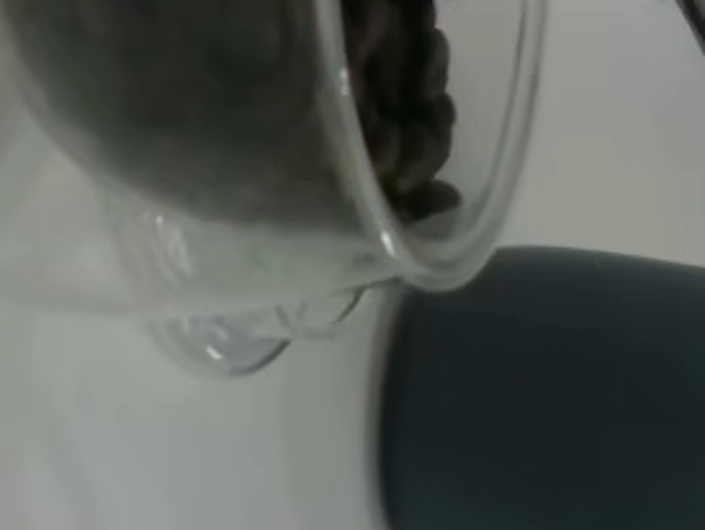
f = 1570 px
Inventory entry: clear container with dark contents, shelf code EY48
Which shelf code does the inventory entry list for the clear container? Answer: The listed shelf code is EY48.
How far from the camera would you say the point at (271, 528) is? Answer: around 34.8cm
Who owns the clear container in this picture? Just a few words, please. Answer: Can't tell from the photo.
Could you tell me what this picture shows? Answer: A tilted clear container with dark, bean-like pieces inside is seen close up beside a smooth, dark blue-grey object, against a pale background.
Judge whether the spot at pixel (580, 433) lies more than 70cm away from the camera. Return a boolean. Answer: false
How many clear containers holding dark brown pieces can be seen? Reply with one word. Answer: One
